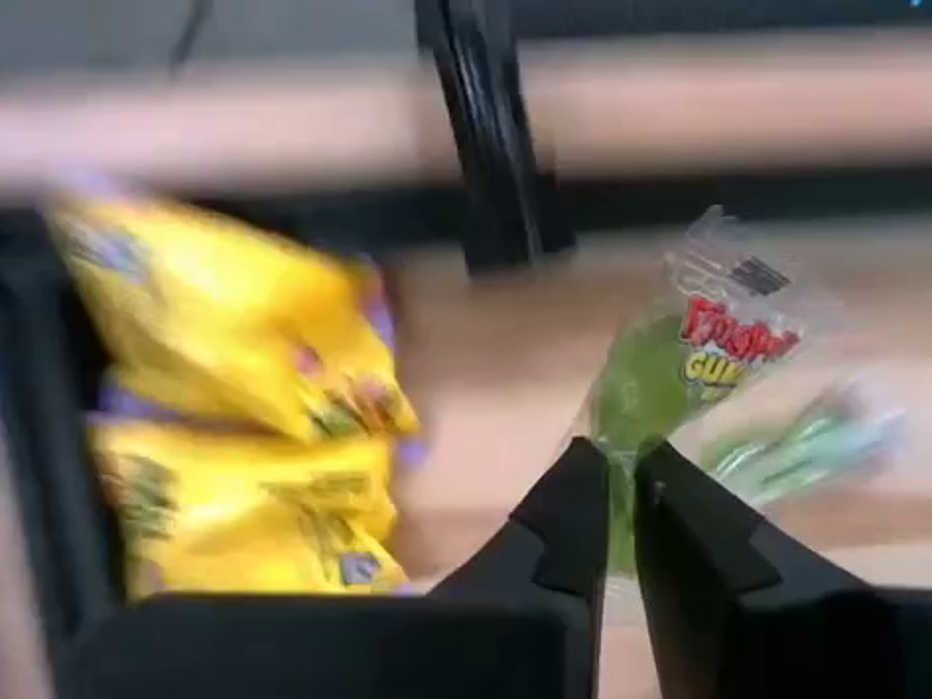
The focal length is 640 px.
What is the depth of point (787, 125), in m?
0.162
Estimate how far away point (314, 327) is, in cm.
15.1
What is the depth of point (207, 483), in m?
0.159
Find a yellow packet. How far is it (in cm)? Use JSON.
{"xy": [255, 512], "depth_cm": 16.1}
